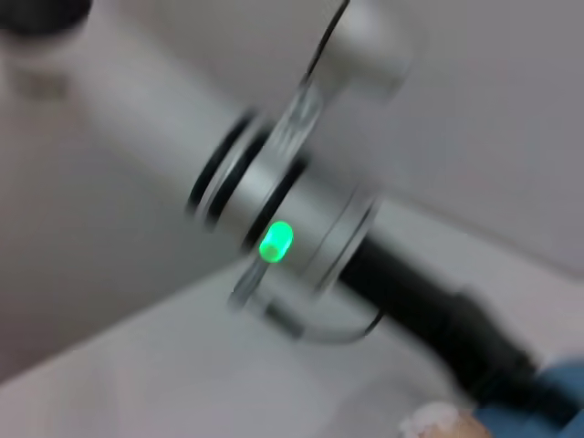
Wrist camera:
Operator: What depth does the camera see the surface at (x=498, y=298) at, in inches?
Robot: ~21.7 in
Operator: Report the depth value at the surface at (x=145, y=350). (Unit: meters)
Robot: ~0.641 m
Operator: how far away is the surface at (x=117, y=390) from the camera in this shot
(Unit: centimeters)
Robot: ~59.3 cm
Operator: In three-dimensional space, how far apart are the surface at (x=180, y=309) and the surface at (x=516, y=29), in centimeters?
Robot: ~48.6 cm
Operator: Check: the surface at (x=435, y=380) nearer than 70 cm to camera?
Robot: yes
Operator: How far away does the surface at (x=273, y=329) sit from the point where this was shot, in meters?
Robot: ~0.607 m
